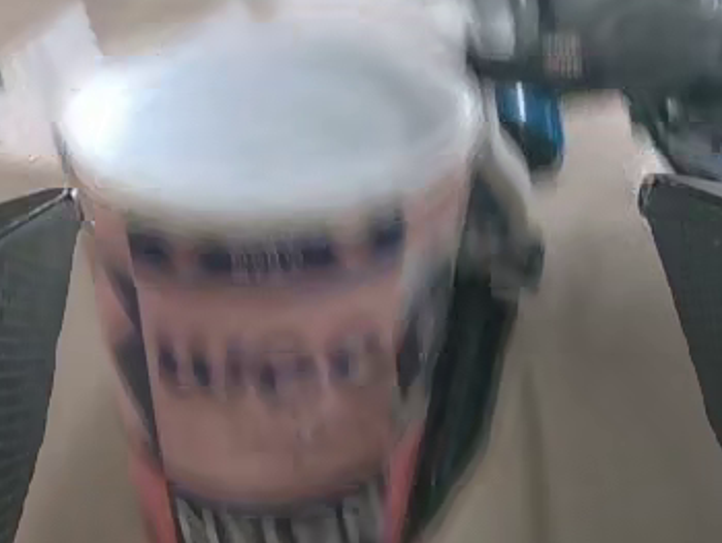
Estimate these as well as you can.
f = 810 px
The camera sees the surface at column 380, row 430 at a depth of 135mm.
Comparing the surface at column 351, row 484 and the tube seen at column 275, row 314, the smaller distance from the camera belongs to the tube seen at column 275, row 314.
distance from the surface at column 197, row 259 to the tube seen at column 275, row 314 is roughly 14mm
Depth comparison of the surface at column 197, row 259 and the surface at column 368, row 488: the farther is the surface at column 368, row 488.
